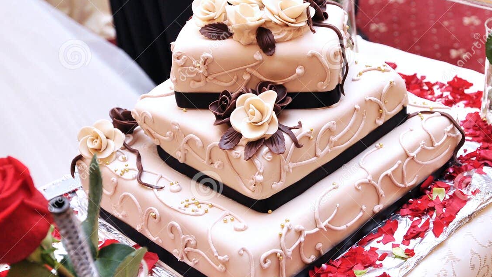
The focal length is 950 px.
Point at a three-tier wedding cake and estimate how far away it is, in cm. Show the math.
Pixel: (263, 143)
Opposite edges: (106, 217), (404, 82)
Apparent span = √((404 − 106)² + (217 − 82)²) = 327 px
Physical span ≈ 36.1 cm
Distance from the camera = focal length × physical span / apparent span = 950 × 36.1 / 327 = 104.9 cm
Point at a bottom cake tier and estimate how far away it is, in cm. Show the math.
Pixel: (276, 235)
Opposite edges: (127, 235), (453, 156)
Apparent span = √((453 − 127)² + (235 − 156)²) = 335 px
Physical span ≈ 37.3 cm
Distance from the camera = focal length × physical span / apparent span = 950 × 37.3 / 335 = 105.8 cm
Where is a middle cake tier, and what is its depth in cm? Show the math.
Pixel: (266, 165)
Opposite edges: (161, 157), (405, 115)
Apparent span = √((405 − 161)² + (157 − 115)²) = 248 px
Physical span ≈ 27.6 cm
Distance from the camera = focal length × physical span / apparent span = 950 × 27.6 / 248 = 105.7 cm
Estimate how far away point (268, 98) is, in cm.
101.9
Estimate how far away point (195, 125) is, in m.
1.052
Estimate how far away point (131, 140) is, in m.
1.154
